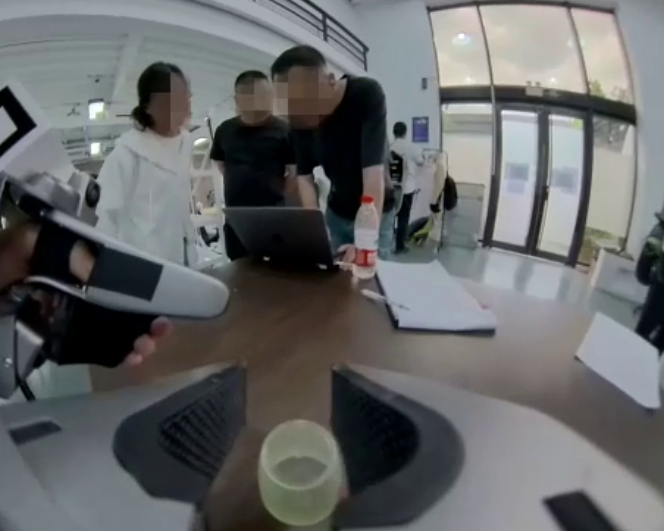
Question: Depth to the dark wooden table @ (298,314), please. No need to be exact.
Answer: 0.47 m.

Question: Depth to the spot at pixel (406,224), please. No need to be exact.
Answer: 3.10 m.

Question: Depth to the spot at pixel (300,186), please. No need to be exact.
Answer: 1.00 m.

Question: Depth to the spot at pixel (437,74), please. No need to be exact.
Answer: 2.89 m.

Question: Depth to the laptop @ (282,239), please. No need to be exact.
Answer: 0.61 m.

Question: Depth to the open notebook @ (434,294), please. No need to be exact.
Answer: 0.53 m.

